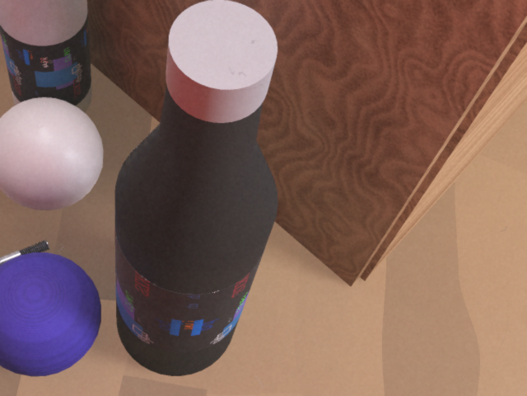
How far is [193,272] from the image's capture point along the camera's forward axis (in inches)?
12.26

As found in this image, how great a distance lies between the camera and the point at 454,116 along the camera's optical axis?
0.319m

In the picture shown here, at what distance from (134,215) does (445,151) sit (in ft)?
0.415

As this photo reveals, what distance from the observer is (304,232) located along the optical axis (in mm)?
462

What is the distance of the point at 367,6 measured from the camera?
0.311m

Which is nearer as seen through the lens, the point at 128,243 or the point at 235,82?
the point at 235,82

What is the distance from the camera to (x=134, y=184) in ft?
0.992

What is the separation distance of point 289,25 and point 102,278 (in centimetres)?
17.4

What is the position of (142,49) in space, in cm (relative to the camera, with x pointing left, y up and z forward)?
(6.2, 7.6, 45.1)

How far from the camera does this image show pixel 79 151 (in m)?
0.425

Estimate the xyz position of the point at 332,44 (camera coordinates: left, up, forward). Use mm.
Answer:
(-26, 59, 340)

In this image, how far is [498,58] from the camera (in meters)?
0.285

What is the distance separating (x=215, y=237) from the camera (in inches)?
11.81

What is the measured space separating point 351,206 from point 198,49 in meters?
0.187

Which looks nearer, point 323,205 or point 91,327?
point 91,327

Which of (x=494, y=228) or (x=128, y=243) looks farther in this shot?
(x=494, y=228)

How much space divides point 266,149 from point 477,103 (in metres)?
0.137
